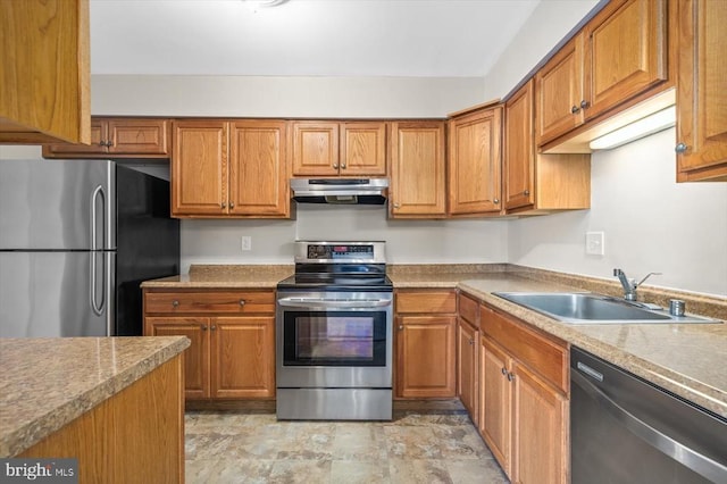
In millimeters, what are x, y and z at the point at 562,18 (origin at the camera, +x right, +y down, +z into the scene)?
(917, -1027, 1674)

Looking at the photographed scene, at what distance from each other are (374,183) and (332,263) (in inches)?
27.9

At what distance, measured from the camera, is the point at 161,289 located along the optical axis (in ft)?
7.92

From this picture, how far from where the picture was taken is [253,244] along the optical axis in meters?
3.01

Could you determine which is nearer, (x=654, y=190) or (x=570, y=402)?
(x=570, y=402)

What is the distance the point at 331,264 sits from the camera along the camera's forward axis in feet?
9.26

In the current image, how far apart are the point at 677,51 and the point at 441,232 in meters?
2.05

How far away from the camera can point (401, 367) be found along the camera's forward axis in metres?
2.44

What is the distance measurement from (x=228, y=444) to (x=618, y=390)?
79.5 inches

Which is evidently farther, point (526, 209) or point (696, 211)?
point (526, 209)

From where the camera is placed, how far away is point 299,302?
234 centimetres

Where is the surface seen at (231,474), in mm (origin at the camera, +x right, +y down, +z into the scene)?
(-671, 1178, 1846)

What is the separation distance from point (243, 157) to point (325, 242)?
88 cm

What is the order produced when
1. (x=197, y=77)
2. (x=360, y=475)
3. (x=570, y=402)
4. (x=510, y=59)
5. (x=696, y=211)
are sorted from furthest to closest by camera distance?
(x=197, y=77), (x=510, y=59), (x=360, y=475), (x=696, y=211), (x=570, y=402)

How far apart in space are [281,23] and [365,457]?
2.50 m

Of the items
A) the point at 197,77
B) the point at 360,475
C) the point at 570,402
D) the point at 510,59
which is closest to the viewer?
the point at 570,402

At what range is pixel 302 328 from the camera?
2.37 m

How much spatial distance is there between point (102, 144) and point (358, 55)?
1.98 metres

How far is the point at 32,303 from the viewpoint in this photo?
2141 millimetres

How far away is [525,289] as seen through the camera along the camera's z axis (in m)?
2.06

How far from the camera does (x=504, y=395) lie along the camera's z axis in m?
1.67

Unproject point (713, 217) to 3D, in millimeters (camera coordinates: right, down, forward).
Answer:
(1253, -87, 1302)

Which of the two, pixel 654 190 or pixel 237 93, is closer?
pixel 654 190
